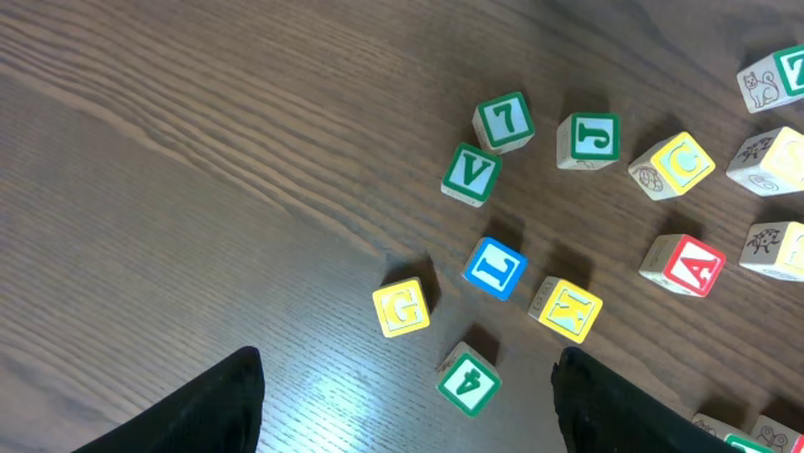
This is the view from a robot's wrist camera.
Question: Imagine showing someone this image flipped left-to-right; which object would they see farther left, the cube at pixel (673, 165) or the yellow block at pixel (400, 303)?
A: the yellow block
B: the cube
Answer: B

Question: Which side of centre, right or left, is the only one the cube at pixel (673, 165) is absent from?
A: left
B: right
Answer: A

